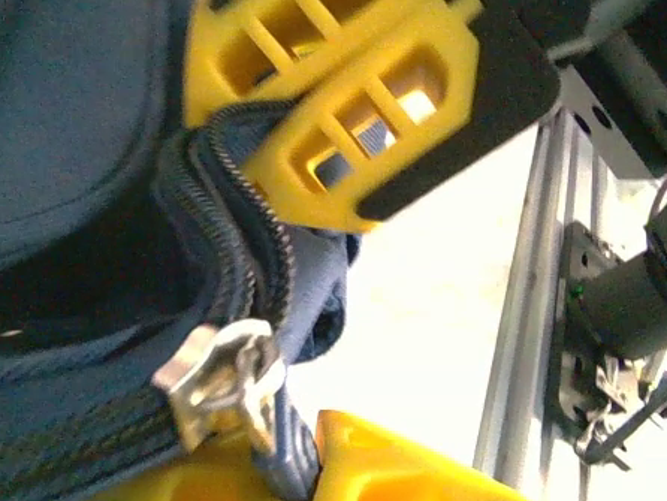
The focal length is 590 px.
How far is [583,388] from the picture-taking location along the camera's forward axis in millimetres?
378

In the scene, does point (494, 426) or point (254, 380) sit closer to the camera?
point (254, 380)

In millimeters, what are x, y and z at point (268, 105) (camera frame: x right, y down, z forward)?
(-12, -26, 103)

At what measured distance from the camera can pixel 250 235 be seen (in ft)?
0.278

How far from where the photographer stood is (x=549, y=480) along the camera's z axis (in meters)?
0.333

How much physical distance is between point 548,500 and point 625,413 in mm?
98

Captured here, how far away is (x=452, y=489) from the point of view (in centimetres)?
7.2

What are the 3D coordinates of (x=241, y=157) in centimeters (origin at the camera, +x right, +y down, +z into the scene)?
(-1.7, -1.7, 10.9)

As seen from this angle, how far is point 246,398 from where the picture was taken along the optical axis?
68mm

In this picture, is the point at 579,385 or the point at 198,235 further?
the point at 579,385

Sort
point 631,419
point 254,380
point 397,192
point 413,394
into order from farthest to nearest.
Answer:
point 631,419 → point 413,394 → point 397,192 → point 254,380

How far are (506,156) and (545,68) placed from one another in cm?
43.8

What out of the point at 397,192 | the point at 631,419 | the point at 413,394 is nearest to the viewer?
the point at 397,192

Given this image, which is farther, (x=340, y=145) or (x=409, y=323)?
(x=409, y=323)

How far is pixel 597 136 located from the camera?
13.1 cm

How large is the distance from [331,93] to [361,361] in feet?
0.703

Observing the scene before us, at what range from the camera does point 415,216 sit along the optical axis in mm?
388

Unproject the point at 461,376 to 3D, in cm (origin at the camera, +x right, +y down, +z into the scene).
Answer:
(7.1, 7.0, 33.4)

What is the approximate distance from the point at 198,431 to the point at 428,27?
67mm

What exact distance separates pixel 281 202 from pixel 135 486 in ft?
0.187

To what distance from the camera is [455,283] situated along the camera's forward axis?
1.229 ft

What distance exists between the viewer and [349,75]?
0.098 metres

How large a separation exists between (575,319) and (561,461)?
102mm
